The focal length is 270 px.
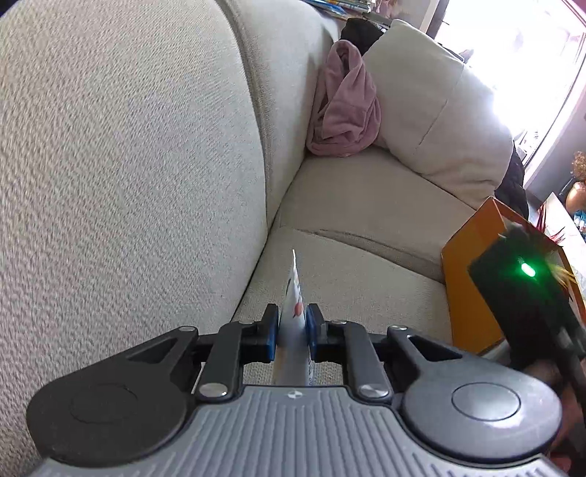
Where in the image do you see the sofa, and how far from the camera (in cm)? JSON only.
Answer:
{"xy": [348, 271], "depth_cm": 33.6}

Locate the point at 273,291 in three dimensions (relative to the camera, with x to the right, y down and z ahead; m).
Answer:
(-0.025, 0.051, 0.309)

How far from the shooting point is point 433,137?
1.580 feet

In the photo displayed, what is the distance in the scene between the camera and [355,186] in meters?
0.44

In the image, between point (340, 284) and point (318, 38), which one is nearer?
point (340, 284)

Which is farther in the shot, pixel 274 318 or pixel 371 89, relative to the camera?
pixel 371 89

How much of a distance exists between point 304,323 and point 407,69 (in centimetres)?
61.8

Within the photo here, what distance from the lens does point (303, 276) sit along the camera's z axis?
0.33 m

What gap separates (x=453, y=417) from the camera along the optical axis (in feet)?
0.14

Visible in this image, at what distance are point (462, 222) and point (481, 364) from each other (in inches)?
18.39

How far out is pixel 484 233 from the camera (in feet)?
0.91

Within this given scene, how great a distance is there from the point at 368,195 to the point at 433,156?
0.650ft

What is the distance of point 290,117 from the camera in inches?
12.73

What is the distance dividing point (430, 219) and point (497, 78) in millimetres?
2508

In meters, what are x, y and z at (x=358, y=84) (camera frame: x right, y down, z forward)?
(0.115, -0.296, 0.430)

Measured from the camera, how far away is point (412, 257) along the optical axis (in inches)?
14.60

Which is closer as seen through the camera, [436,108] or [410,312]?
[410,312]

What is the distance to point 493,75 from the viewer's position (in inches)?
63.64

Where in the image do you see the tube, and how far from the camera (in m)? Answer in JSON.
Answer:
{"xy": [293, 323], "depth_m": 0.124}
